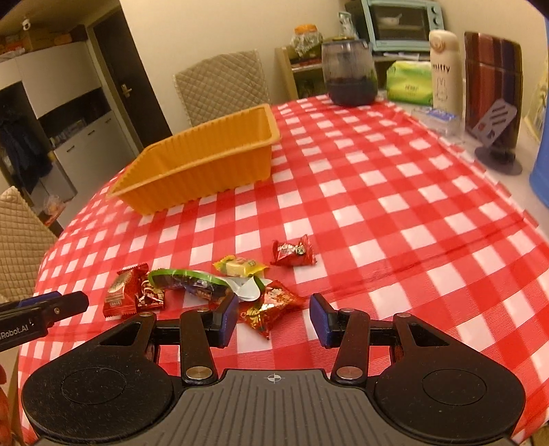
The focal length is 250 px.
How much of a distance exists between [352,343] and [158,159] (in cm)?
52.8

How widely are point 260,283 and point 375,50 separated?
4.080 ft

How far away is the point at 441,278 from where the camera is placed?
0.599 ft

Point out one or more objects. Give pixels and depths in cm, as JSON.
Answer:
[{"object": "glossy snack wrappers", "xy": [206, 285], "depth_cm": 20.5}]

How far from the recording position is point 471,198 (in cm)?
23.4

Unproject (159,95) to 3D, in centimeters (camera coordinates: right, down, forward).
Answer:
(-68.4, -84.5, 125.3)

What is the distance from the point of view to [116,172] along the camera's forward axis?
8.162ft

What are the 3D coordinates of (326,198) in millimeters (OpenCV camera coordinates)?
(62, -46, 298)

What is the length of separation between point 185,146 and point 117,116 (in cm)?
299.4

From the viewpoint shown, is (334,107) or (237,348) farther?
(334,107)

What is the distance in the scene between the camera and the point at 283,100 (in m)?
1.335

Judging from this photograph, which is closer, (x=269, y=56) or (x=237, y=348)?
(x=237, y=348)

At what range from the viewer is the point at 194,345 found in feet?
0.228

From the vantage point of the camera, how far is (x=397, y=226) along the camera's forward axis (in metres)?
0.237

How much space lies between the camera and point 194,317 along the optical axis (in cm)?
8.8

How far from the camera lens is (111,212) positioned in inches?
17.43

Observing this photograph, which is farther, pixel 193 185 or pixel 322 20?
pixel 322 20

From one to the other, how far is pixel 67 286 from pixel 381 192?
1.585 ft
